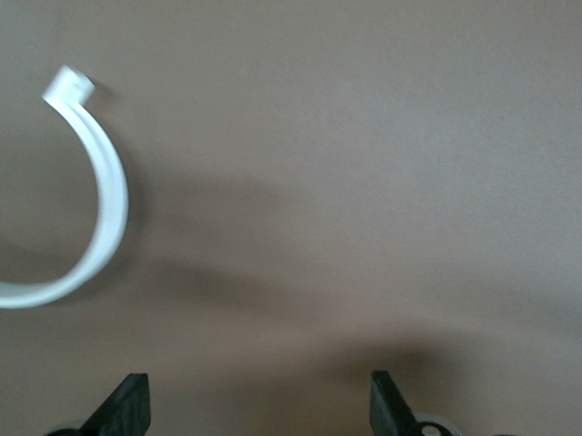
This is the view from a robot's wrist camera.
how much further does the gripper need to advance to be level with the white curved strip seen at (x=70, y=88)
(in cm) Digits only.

8.8

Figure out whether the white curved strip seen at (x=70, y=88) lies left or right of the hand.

left

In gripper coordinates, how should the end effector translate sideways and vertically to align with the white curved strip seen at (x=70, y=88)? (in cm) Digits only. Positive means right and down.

(-12.7, -15.1)

